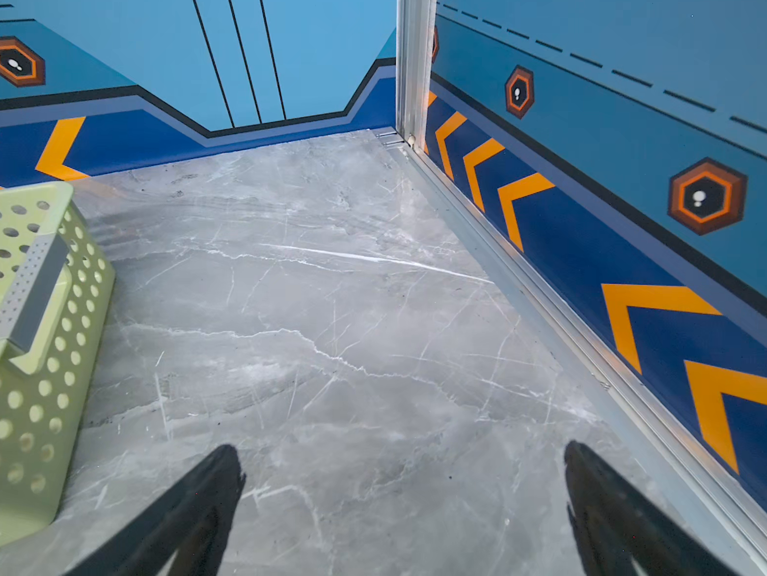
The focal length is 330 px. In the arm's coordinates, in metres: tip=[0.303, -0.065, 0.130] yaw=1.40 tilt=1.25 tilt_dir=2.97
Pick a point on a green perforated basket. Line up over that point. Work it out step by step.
Green perforated basket: pixel (26, 272)
Where the gripper would land: (398, 542)
Error right in the image ≈ -0.213 m
Error up in the image ≈ 0.100 m
Image right, in the arm's axes = (cos(yaw), sin(yaw)) = (cos(1.40), sin(1.40)) = (0.170, 0.985)
Image up, in the arm's axes = (-sin(yaw), cos(yaw)) = (-0.985, 0.170)
Move = error right * image right + error up * image up = -0.213 * (0.170, 0.985) + 0.100 * (-0.985, 0.170) = (-0.135, -0.193) m
New position = tip + move = (0.303, -0.065) + (-0.135, -0.193) = (0.168, -0.258) m
Length of the move = sqrt((-0.135)^2 + (-0.193)^2) = 0.236 m
Lined up before moving (within 0.02 m)? 0.236 >= 0.02, so no
